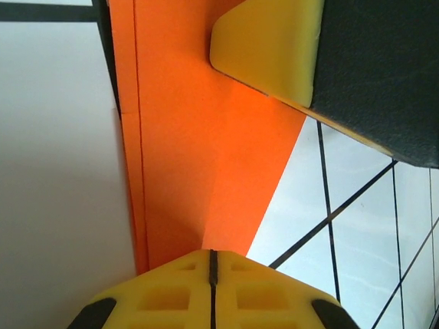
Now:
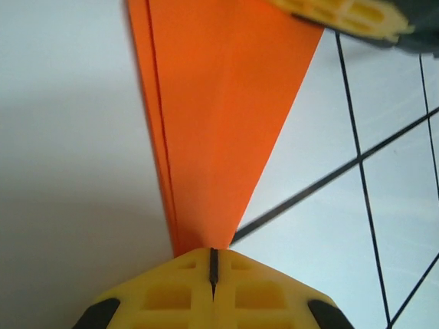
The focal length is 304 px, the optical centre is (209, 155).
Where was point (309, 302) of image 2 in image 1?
on the gripper
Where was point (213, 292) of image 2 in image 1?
on the gripper
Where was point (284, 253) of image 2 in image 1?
hidden
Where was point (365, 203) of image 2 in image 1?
[332, 260]
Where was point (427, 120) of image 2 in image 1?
[391, 169]
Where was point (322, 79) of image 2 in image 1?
[299, 148]
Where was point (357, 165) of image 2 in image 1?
[327, 225]
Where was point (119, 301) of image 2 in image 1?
on the gripper
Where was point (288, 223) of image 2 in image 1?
hidden
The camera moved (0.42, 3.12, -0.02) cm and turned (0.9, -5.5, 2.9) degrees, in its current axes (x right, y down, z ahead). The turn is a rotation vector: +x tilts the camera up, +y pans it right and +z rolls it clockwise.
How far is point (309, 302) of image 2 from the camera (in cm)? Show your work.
Same point in image 1: it moves with the camera, so can't triangulate
Estimated depth ≈ 6.3 cm
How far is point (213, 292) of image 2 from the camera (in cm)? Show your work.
Same point in image 1: it moves with the camera, so can't triangulate
Estimated depth ≈ 6.7 cm
